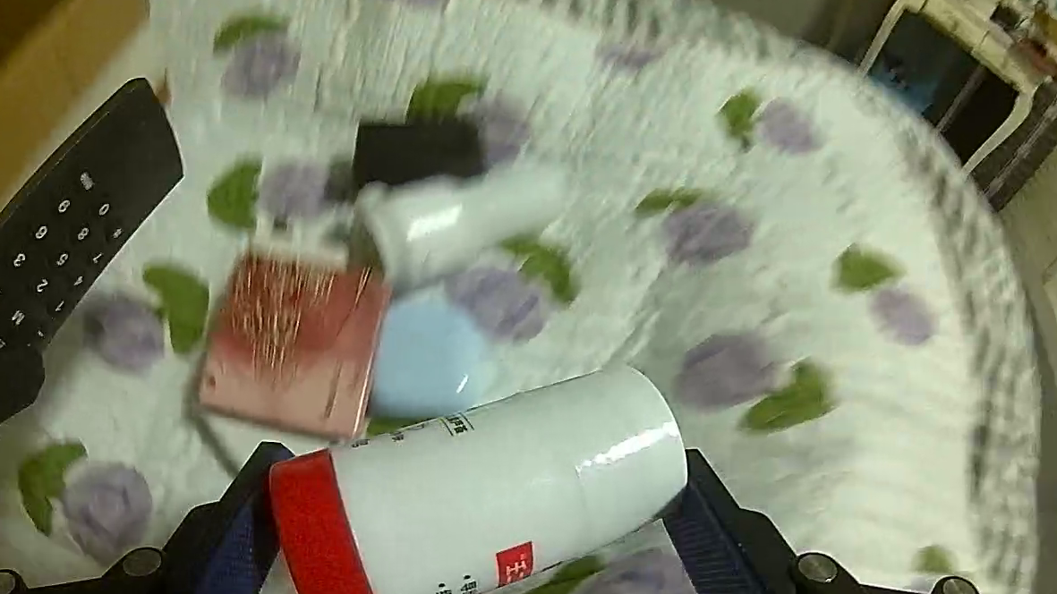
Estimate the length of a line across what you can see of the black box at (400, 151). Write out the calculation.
True span ≈ 6.6 cm
Opposite edges: (352, 157), (483, 143)
Span in the image = √((483 − 352)² + (157 − 143)²) = 132 px
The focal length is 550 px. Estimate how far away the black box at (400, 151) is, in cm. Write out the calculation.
Depth = focal length × true span ÷ span in the image = 550 × 6.6 ÷ 132 = 27.5 cm
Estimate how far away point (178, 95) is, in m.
0.288
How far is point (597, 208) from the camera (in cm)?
29.3
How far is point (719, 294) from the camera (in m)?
0.243
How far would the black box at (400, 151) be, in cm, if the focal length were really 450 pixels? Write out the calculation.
Depth = focal length × true span ÷ span in the image = 450 × 6.6 ÷ 132 = 22.5 cm
